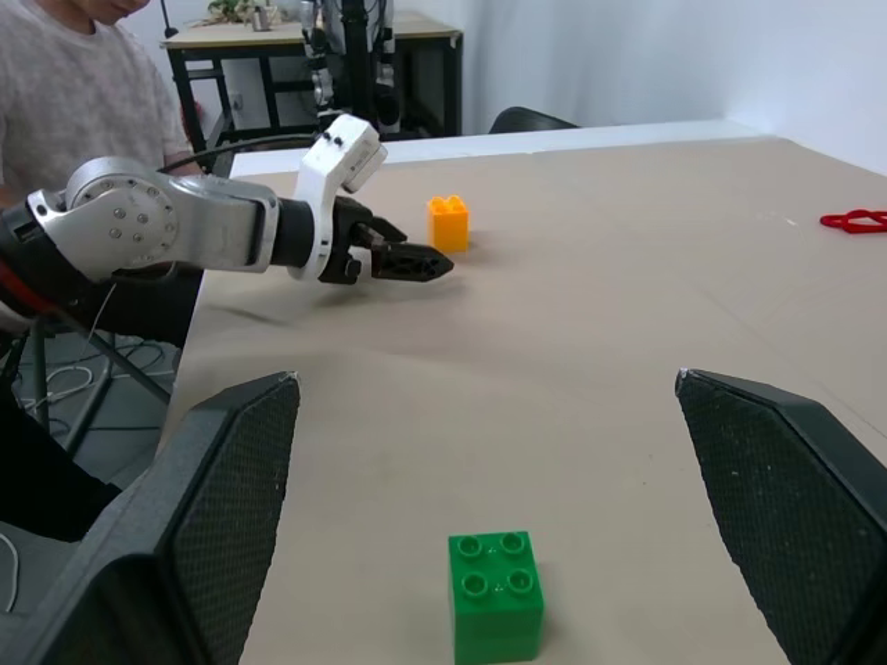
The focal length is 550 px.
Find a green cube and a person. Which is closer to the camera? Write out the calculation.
Green cube: pixel (495, 592), depth ≈ 18.6 cm
Person: pixel (83, 83), depth ≈ 92.3 cm
Depths: 18.6 < 92.3
Answer: green cube
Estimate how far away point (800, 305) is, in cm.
40.7
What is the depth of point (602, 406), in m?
0.31
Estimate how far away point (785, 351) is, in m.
0.36
